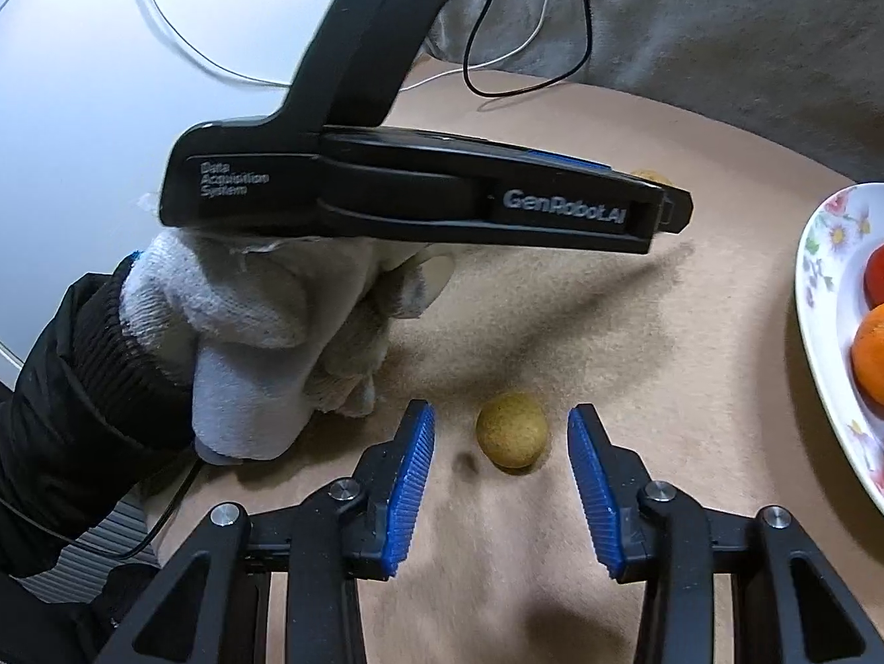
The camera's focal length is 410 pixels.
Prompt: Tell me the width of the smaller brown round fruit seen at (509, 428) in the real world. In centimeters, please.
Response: I'd put it at 2.4cm.

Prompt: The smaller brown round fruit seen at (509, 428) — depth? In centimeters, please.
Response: 13.1cm from the camera.

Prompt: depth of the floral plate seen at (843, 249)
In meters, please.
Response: That's 0.129m.

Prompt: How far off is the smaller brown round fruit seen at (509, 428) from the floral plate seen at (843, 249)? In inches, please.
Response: Approximately 6.4in.

